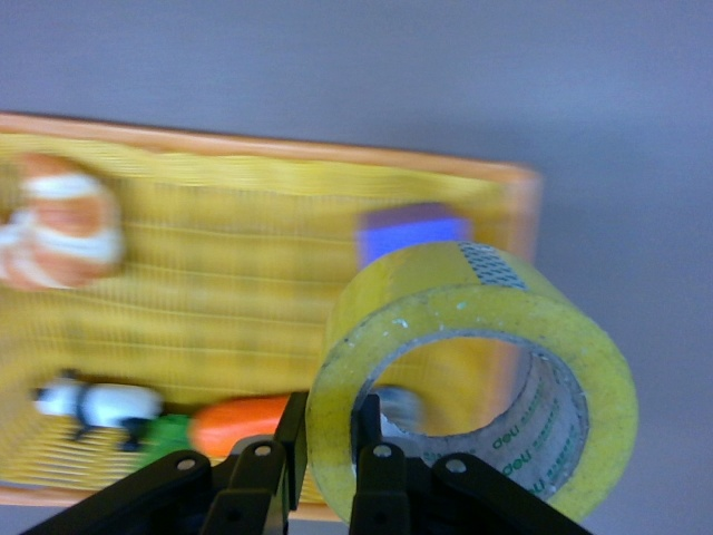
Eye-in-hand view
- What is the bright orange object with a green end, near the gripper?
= A toy carrot
- Can you tell if the tray at [223, 279] is more than 70 cm away from the camera? Write 1 for yes and 0 for no.
= 0
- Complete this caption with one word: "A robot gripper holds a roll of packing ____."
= Tape
- What's the depth to the tape at [479, 357] in centimetres? Leave out the unit.
= 31.1
- Estimate depth: the surface at [653, 95]. I need it in centimetres. Leave out the unit.
= 30.9
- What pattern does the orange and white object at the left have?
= Orange and white stripes
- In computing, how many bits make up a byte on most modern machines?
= Eight bits
